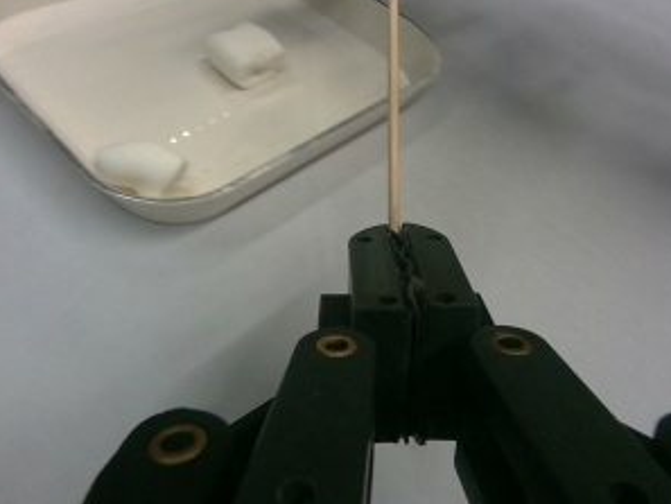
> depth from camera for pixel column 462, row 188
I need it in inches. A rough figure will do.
around 7 in
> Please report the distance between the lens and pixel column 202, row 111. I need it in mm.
around 187 mm
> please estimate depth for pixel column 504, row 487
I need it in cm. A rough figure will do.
around 6 cm
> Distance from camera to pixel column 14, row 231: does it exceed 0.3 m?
nope
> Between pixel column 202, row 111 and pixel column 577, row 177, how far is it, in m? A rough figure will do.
around 0.15 m
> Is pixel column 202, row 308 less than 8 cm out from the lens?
nope
